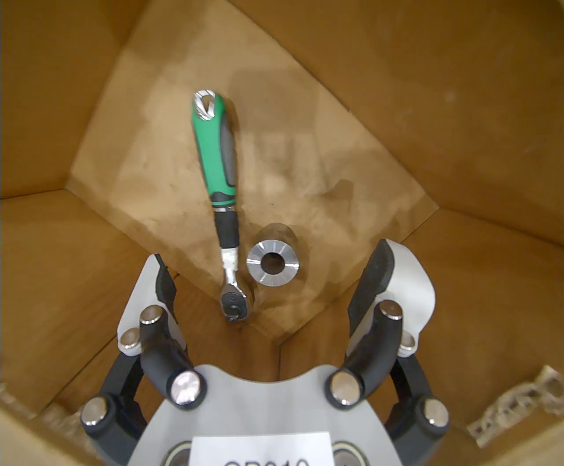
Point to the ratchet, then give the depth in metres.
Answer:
(216, 163), 0.164 metres

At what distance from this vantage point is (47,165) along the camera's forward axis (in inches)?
6.83

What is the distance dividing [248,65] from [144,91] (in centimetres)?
9.0

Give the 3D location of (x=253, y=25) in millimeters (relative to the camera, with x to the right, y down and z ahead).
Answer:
(-16, -156, 153)

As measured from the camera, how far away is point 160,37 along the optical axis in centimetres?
15.9

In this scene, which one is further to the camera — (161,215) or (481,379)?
(161,215)

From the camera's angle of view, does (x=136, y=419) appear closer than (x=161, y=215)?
Yes

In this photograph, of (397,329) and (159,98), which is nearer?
(397,329)

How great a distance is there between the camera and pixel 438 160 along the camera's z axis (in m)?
0.13

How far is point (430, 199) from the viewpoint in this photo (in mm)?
184

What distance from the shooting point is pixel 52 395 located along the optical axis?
10.1 cm

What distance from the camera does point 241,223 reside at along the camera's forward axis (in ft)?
0.67

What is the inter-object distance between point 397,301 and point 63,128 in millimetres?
260

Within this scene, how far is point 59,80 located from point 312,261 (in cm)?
24.8

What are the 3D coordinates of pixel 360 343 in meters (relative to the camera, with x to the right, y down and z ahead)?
(0.028, 0.037, 0.067)

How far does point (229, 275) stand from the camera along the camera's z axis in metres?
0.20

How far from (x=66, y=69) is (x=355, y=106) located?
0.21m

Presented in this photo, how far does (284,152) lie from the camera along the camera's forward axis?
183mm
